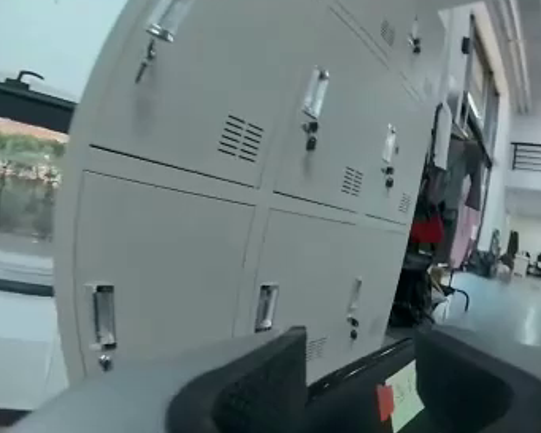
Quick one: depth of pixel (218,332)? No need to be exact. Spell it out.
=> Four hundred thirty-six millimetres
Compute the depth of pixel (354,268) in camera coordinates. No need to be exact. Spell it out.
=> Six hundred fourteen millimetres
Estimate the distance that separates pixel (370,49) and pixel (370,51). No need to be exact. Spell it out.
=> Four millimetres
